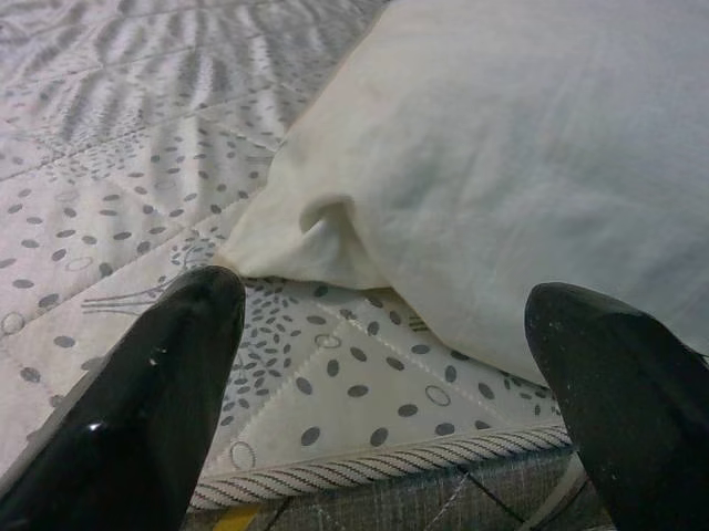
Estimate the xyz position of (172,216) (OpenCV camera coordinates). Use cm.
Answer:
(-10.7, -2.7, 25.6)

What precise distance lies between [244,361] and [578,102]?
172 mm

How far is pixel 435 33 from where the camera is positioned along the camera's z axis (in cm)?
19.1

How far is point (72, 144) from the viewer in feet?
0.96

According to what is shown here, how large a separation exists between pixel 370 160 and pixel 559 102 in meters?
0.08

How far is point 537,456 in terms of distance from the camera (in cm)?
19.2

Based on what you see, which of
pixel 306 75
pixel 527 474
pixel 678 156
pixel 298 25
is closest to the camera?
pixel 678 156

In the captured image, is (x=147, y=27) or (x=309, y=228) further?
(x=147, y=27)

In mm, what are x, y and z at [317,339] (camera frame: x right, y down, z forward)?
(-20, 35, 211)

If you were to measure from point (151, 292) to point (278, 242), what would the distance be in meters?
0.06

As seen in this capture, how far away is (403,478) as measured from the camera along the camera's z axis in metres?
0.17

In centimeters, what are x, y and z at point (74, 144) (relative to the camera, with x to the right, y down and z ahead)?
(-18.6, -7.8, 29.3)

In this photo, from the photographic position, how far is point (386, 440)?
0.593ft

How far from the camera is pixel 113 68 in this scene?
0.38 meters

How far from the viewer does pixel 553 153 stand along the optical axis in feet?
0.59

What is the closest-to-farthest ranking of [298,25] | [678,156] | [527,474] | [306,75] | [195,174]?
[678,156] < [527,474] < [195,174] < [306,75] < [298,25]

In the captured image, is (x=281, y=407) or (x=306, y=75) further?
(x=306, y=75)

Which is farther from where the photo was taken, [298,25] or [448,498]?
[298,25]

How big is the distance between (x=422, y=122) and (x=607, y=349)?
14.2 centimetres

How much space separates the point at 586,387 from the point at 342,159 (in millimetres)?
156

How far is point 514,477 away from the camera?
0.620 ft

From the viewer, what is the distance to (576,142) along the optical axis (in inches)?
6.93

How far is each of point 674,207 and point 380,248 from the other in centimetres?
11.5
